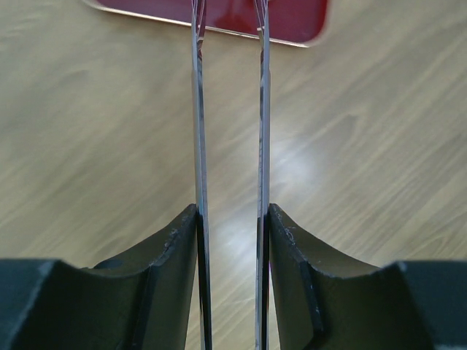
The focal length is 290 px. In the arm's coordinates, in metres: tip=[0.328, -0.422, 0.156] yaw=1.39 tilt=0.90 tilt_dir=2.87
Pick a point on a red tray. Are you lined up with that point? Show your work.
Red tray: pixel (297, 21)
Going straight down, the gripper lands at: (219, 196)
Gap right in the picture: about 0.080 m
Gap up in the picture: about 0.179 m
Picture right, in the arm's axes = (cos(yaw), sin(yaw)) = (cos(1.39), sin(1.39)) = (0.180, 0.984)
Picture up, in the arm's axes = (-sin(yaw), cos(yaw)) = (-0.984, 0.180)
Move = gap right * picture right + gap up * picture up = 0.080 * (0.180, 0.984) + 0.179 * (-0.984, 0.180) = (-0.162, 0.111) m
Goal = tip + move = (0.328, -0.422) + (-0.162, 0.111) = (0.166, -0.311) m
Length of the move = sqrt((-0.162)^2 + 0.111^2) = 0.196 m
Lined up (within 0.02 m)? 0.196 >= 0.02, so no
